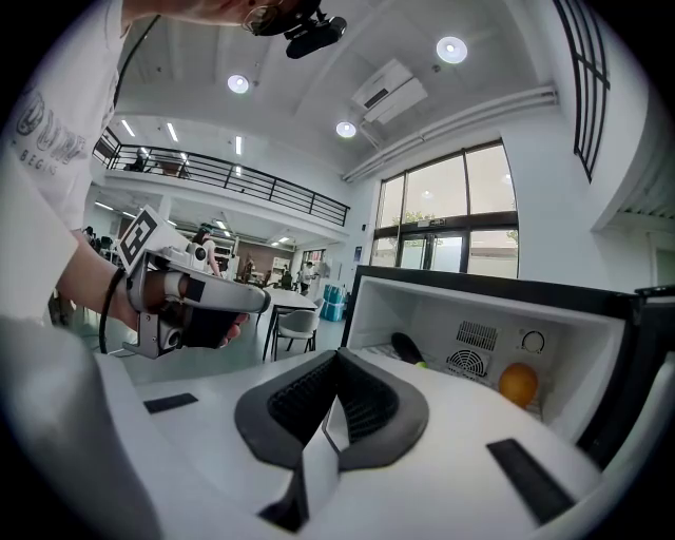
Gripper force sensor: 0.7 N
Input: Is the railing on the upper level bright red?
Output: No, the railing is black.
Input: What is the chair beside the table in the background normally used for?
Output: Sitting on
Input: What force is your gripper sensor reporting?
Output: 0.7 N
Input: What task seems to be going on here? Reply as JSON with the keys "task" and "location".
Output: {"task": "putting items into or taking them out of an open white compartment", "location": "large indoor room"}
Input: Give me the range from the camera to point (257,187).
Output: 3.69 metres
